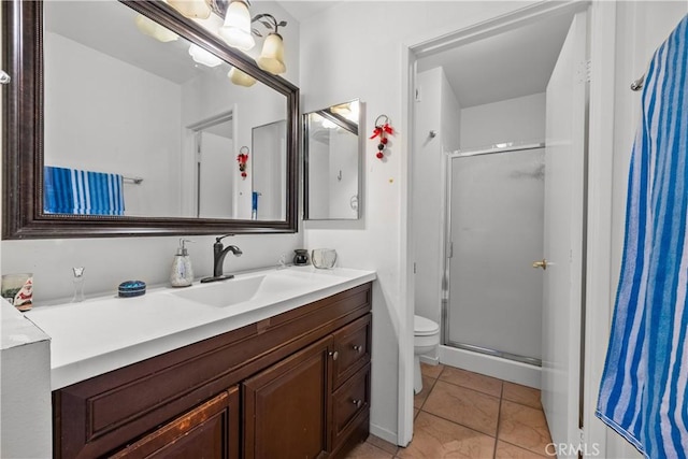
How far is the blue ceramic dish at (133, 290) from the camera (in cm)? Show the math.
Edge pixels: (117, 289), (146, 288)
True size ≈ 9.8 cm
Size in pixels = √((146 - 117)² + (289 - 288)²) = 29 px
Focal length ≈ 290 px
Depth = focal length × true size / size in pixels = 290 × 9.8 / 29 = 98.0 cm
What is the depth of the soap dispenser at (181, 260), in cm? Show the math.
Edge pixels: (181, 238), (181, 287)
True size ≈ 19.2 cm
Size in pixels = 287 - 238 = 49 px
Depth = focal length × true size / size in pixels = 290 × 19.2 / 49 = 113.6 cm
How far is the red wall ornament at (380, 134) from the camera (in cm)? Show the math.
Edge pixels: (388, 117), (375, 156)
True size ≈ 21.4 cm
Size in pixels = √((388 - 375)² + (156 - 117)²) = 41 px
Depth = focal length × true size / size in pixels = 290 × 21.4 / 41 = 151.4 cm
